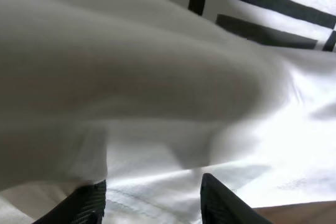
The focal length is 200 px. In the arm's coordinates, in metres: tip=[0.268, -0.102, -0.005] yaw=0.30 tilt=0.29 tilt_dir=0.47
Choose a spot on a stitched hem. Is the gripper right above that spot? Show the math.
Stitched hem: pixel (147, 202)
Going straight down, the gripper lands at: (142, 171)
Error right in the picture ≈ 0.003 m
Error up in the picture ≈ -0.022 m
Picture right, in the arm's axes = (cos(yaw), sin(yaw)) = (cos(0.30), sin(0.30)) = (0.955, 0.296)
Picture up, in the arm's axes = (-sin(yaw), cos(yaw)) = (-0.296, 0.955)
Move = error right × picture right + error up × picture up = 0.003 × (0.955, 0.296) + (-0.022) × (-0.296, 0.955) = (0.009, -0.020) m
Target = tip + move = (0.268, -0.102) + (0.009, -0.020) = (0.277, -0.122) m
Distance to move = √(0.009² + (-0.020)²) = 0.022 m
Lined up (within 0.02 m)? 0.022 ≥ 0.02, so no
